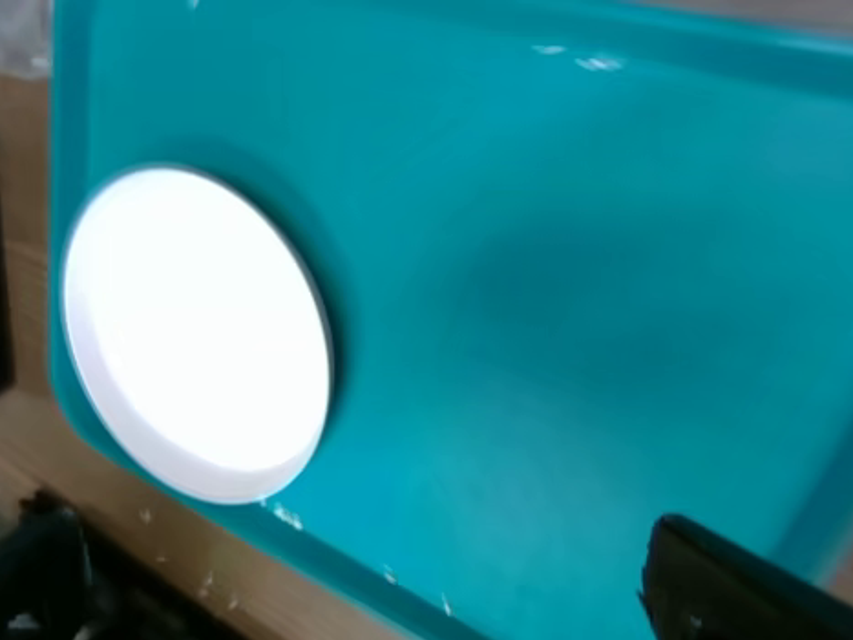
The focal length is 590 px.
<question>Is the small white bowl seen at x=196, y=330 leftwards compared to the claw?</question>
<answer>Yes.</answer>
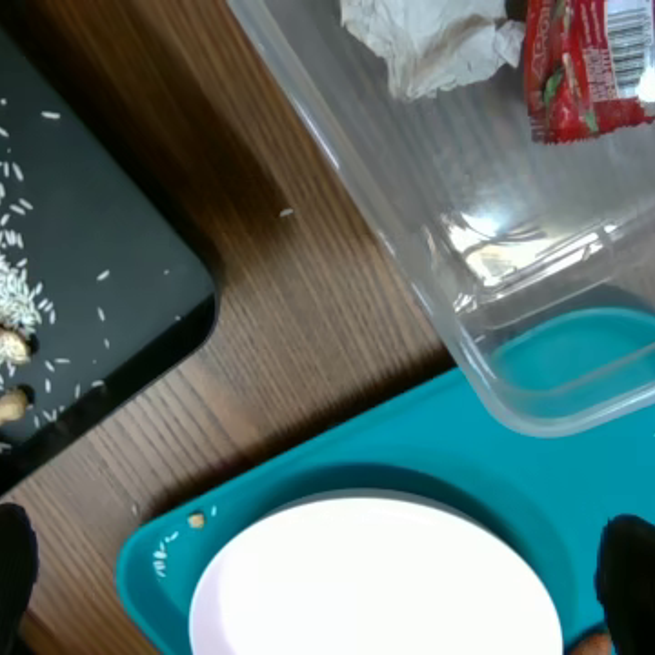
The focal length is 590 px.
<question>Is the black tray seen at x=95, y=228 leftwards compared to the claw?</question>
<answer>Yes.</answer>
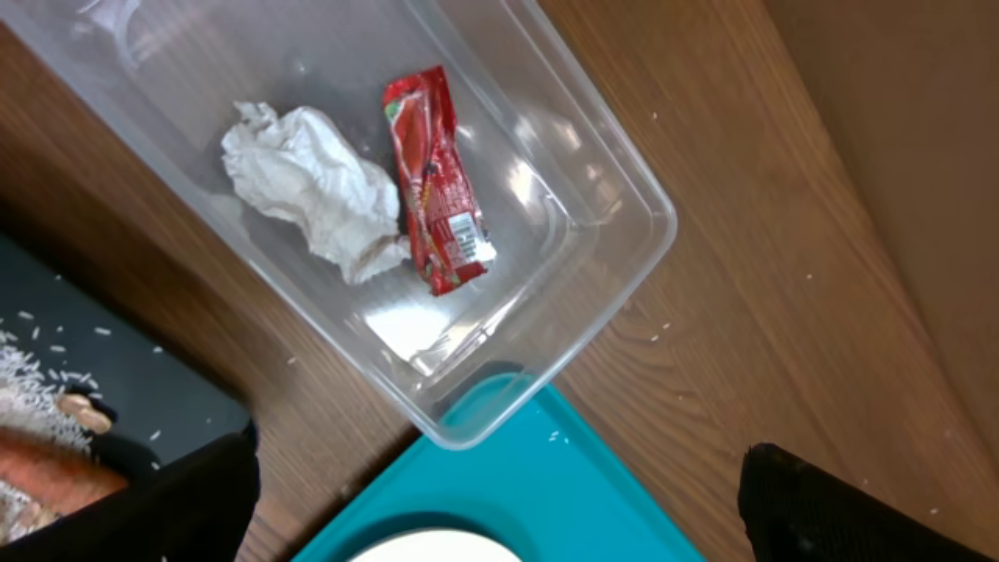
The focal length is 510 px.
<question>Is the red wrapper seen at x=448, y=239 leftwards compared to the claw?</question>
<answer>Yes.</answer>
